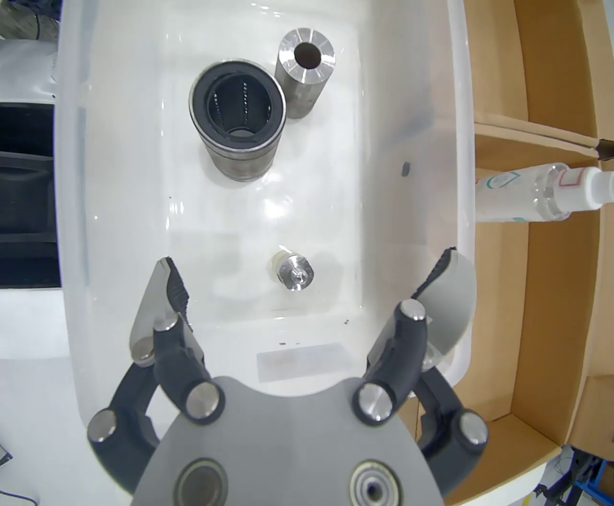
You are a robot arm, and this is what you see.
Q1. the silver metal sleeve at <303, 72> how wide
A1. about 36 millimeters

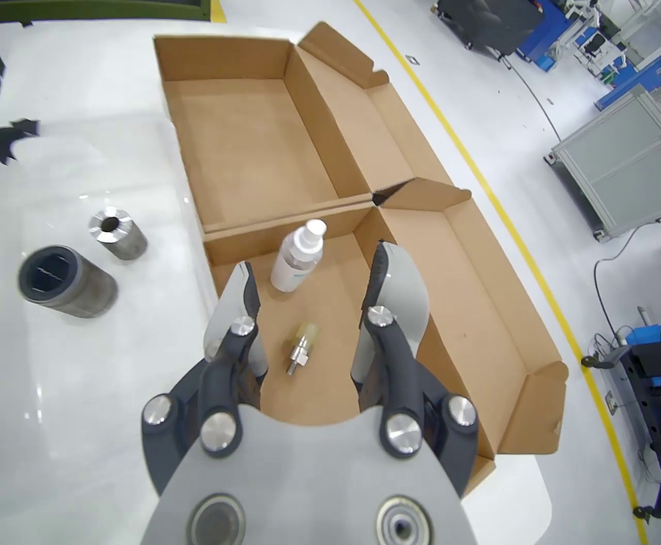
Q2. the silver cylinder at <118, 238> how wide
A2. about 38 millimeters

